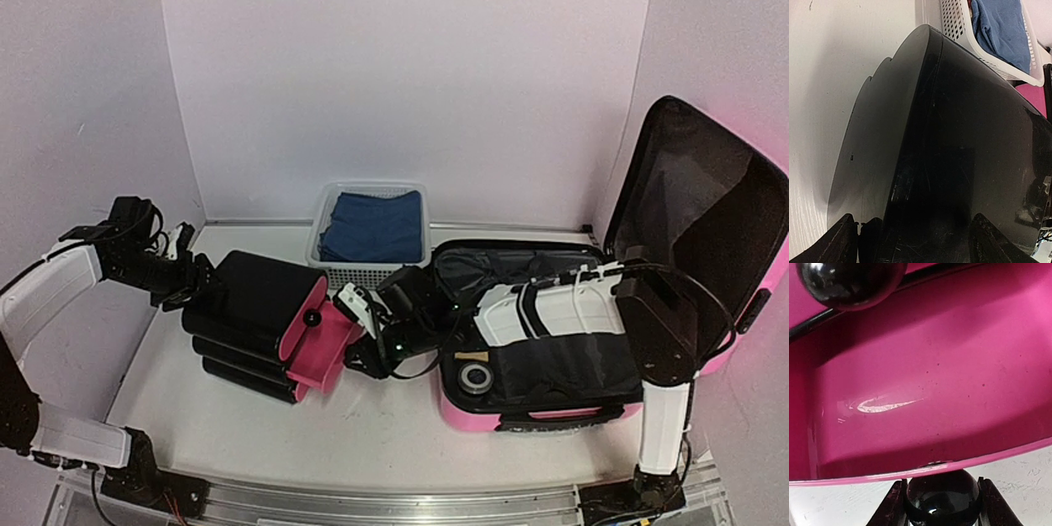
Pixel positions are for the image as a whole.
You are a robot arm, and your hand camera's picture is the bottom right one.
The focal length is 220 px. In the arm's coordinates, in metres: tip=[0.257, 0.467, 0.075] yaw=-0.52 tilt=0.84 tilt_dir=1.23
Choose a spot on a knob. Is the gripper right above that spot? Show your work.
Knob: at (943, 499)
Where the gripper would land: (942, 489)
Offset right in the image ≈ 0.005 m
Offset up in the image ≈ -0.001 m
Image right, in the arm's axes = (cos(yaw), sin(yaw)) = (cos(-0.52), sin(-0.52)) = (0.868, -0.497)
Image up, in the arm's axes = (-sin(yaw), cos(yaw)) = (0.497, 0.868)
Move = offset right × image right + offset up × image up = 0.005 × (0.868, -0.497) + (-0.001) × (0.497, 0.868) = (0.004, -0.003) m
Goal = tip + move = (0.257, 0.467) + (0.004, -0.003) = (0.261, 0.464) m
Length of the move = √(0.004² + (-0.003)²) = 0.005 m
Lined up (within 0.02 m)? 0.005 < 0.02, so yes
